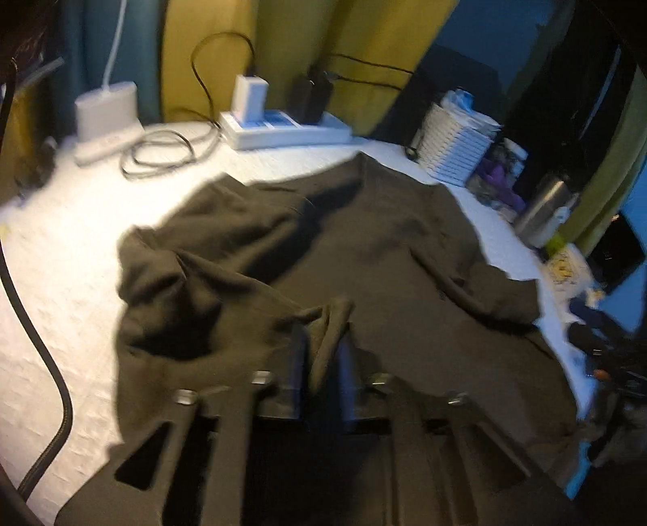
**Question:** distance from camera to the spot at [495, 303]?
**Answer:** about 20.2 centimetres

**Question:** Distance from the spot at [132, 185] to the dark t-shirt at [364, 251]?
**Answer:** about 24.4 centimetres

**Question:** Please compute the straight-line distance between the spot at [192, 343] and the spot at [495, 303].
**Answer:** about 26.1 centimetres

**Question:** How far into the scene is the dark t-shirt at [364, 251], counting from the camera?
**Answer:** about 22.1 centimetres

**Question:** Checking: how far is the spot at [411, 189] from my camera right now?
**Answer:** about 30.3 centimetres

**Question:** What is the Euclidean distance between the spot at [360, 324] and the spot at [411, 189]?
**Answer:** about 21.2 centimetres

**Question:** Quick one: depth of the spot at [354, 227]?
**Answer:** about 23.6 centimetres

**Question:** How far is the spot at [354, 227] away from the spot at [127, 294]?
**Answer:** about 19.8 centimetres

